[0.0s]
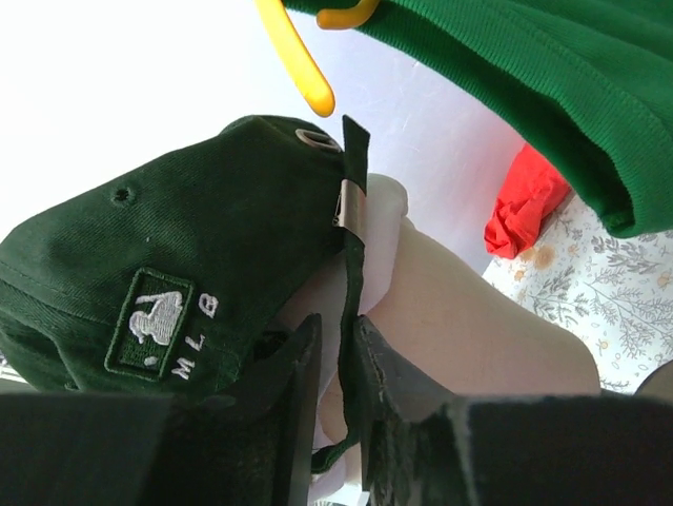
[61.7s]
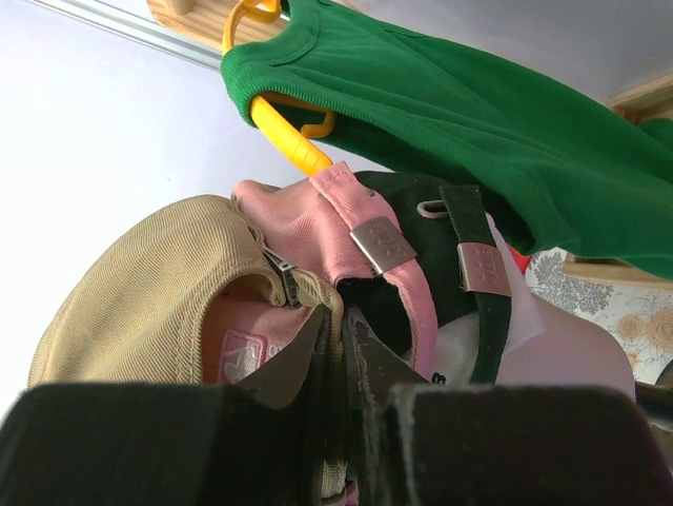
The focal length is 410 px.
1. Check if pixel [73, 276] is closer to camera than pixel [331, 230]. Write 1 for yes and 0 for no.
0
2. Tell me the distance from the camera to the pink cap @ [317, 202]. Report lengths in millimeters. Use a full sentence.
The depth of the pink cap @ [317, 202] is 164 mm.
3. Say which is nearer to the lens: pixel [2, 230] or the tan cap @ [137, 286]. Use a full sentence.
Comparing how far pixel [2, 230] and the tan cap @ [137, 286] are from the camera, the nearer is the tan cap @ [137, 286].
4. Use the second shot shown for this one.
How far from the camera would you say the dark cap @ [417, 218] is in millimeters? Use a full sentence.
The distance between the camera and the dark cap @ [417, 218] comes out to 164 mm.
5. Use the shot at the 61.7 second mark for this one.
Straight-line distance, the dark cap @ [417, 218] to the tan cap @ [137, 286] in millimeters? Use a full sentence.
The real-world distance between the dark cap @ [417, 218] and the tan cap @ [137, 286] is approximately 108 mm.
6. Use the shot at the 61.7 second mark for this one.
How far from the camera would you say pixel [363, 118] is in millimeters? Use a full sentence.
The estimated depth of pixel [363, 118] from the camera is 213 mm.
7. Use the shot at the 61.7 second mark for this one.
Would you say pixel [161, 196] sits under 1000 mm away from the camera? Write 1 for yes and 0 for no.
1
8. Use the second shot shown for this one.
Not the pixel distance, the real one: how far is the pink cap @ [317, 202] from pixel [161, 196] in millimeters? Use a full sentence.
Taking depth into account, the pink cap @ [317, 202] and pixel [161, 196] are 606 mm apart.
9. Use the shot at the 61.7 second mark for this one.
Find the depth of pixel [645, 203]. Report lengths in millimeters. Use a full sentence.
Pixel [645, 203] appears at a camera distance of 280 mm.
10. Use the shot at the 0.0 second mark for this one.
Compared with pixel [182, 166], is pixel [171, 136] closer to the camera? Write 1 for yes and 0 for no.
0
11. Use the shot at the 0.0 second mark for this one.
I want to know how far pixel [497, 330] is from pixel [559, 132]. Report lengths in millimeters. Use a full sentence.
The segment joining pixel [497, 330] and pixel [559, 132] has a length of 99 mm.
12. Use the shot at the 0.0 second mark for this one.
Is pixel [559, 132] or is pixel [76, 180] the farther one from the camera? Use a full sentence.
Of pixel [559, 132] and pixel [76, 180], the more remote from the camera is pixel [76, 180].
